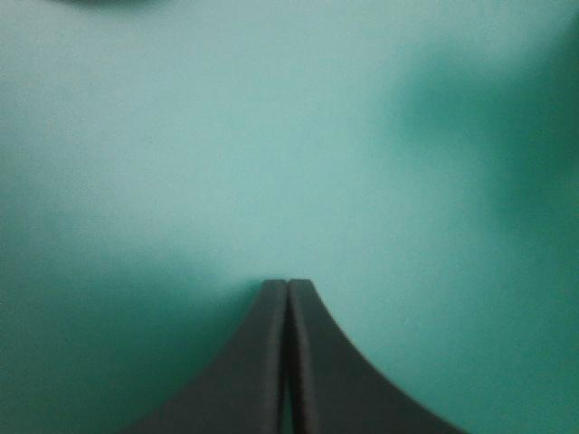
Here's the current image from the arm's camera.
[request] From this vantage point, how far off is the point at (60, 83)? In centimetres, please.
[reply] Somewhere near 11.8 centimetres.
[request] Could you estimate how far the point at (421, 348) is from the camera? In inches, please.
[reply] Roughly 5.0 inches.
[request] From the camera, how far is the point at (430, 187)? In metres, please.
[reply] Estimated at 0.135 metres.
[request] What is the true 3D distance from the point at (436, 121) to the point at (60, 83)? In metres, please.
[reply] My estimate is 0.108 metres.
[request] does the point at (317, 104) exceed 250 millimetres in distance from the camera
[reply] No
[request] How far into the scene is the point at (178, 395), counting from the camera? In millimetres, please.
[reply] About 68 millimetres.
